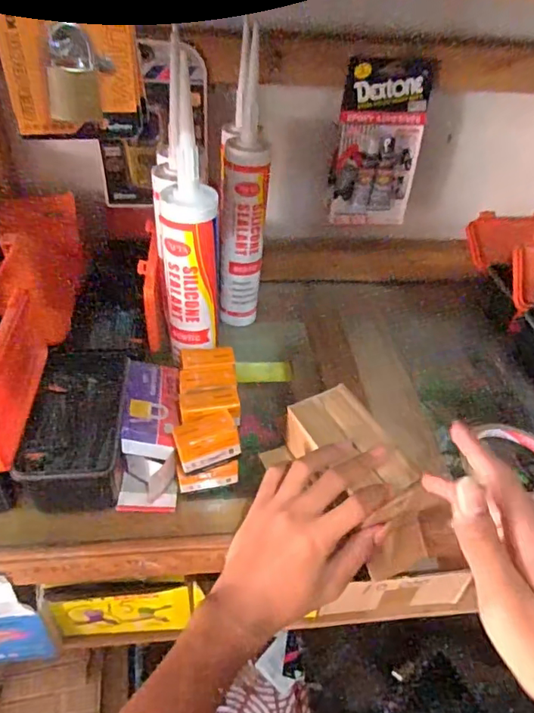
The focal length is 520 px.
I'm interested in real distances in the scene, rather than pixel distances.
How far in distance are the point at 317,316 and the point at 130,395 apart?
381 mm

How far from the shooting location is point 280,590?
14.56 inches

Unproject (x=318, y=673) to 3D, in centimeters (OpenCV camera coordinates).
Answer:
(7.4, 46.0, 74.9)

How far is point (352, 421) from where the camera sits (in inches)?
17.87

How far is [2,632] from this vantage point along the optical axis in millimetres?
539

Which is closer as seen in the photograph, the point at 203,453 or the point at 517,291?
the point at 203,453

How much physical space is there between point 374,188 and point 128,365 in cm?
35.8

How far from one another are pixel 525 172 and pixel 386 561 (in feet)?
1.840

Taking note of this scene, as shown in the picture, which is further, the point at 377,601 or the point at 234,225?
the point at 377,601

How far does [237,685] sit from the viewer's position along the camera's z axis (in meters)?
0.739

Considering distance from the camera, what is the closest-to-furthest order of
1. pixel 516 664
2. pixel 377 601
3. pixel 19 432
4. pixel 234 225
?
1. pixel 516 664
2. pixel 19 432
3. pixel 234 225
4. pixel 377 601

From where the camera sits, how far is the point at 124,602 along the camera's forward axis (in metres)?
0.555

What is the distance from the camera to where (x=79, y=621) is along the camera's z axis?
22.48 inches

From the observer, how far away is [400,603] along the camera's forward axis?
646mm

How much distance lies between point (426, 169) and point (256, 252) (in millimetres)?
272

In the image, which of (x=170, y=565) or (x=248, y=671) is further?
(x=248, y=671)

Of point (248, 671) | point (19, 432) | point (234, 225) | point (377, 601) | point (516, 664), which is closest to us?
point (516, 664)

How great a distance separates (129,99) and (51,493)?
1.023 feet

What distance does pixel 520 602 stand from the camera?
26.4 centimetres

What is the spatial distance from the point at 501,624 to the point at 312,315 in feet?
1.806

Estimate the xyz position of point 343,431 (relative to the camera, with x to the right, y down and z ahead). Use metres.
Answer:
(0.066, 0.065, 0.447)

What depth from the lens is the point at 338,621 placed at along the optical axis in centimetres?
65.3

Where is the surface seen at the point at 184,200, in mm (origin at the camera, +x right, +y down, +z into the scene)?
(-66, -126, 415)
